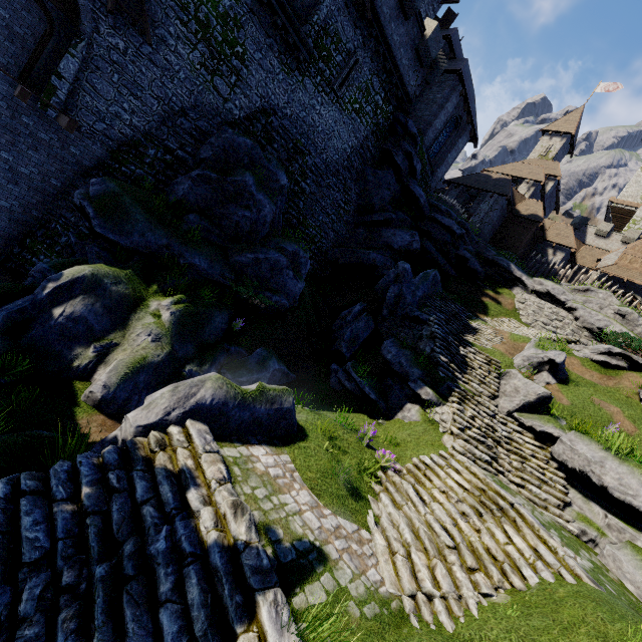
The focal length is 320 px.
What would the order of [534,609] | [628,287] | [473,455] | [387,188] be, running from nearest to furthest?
[534,609] < [473,455] < [387,188] < [628,287]

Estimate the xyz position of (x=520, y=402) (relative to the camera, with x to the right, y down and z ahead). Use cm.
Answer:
(779, 320, 1256)

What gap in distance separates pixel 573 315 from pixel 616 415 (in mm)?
12126

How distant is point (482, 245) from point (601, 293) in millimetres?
8804

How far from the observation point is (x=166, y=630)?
3.60 m

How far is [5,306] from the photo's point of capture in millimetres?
8047

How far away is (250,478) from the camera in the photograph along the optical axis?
598 centimetres

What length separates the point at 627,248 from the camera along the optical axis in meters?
29.4

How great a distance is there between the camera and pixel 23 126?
1167 cm

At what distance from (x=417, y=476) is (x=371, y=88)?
21.7m

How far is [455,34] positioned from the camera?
26.5 meters

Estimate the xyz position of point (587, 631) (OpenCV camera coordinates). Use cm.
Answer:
(388, 452, 467)

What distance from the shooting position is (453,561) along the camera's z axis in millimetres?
6102

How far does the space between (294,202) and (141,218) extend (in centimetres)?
1002

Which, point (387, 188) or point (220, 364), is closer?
point (220, 364)

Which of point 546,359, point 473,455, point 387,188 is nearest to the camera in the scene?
point 473,455

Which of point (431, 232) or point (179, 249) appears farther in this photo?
point (431, 232)

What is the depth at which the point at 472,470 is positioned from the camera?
8.87 meters

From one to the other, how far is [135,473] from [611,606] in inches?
313

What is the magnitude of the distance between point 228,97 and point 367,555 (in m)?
18.5

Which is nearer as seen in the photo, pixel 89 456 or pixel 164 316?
pixel 89 456

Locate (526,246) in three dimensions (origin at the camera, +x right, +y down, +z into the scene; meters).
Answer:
(20.75, -7.56, 32.47)

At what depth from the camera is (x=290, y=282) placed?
53.3 ft
